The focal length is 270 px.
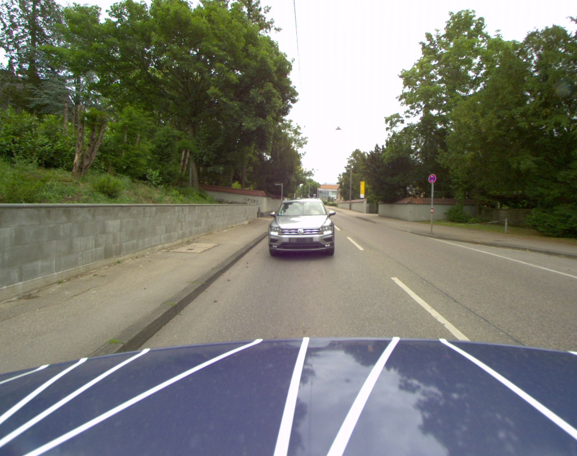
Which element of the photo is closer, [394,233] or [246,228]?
[394,233]

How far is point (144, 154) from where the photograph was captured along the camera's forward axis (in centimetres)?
1022

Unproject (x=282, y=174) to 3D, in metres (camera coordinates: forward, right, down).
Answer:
(24.13, -0.50, -4.97)

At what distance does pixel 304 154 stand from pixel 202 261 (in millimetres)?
32367

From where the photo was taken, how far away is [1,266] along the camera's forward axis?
3.74 meters

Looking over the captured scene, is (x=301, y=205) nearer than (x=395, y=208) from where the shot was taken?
Yes

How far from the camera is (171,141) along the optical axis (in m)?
12.4

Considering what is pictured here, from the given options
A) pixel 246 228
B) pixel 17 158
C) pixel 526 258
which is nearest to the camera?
pixel 17 158

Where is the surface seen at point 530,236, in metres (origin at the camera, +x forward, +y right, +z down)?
(12.68, 12.25, 0.42)

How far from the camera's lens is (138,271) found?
19.1 feet

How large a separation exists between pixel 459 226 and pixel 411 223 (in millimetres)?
3403

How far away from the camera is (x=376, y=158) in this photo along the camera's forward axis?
2543 centimetres

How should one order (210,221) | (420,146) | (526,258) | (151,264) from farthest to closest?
(420,146) → (210,221) → (526,258) → (151,264)

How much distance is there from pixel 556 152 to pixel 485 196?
1333cm

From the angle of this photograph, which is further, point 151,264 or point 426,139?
point 426,139

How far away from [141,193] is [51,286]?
253 inches

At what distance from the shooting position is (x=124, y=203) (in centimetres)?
788

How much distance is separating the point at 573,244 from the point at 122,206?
16223 millimetres

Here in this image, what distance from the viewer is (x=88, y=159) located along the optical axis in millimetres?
8031

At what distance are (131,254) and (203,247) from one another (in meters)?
2.81

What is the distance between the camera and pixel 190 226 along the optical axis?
918cm

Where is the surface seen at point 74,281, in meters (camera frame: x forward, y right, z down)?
(4.84, -3.56, 0.87)

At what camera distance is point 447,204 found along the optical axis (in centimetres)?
2132
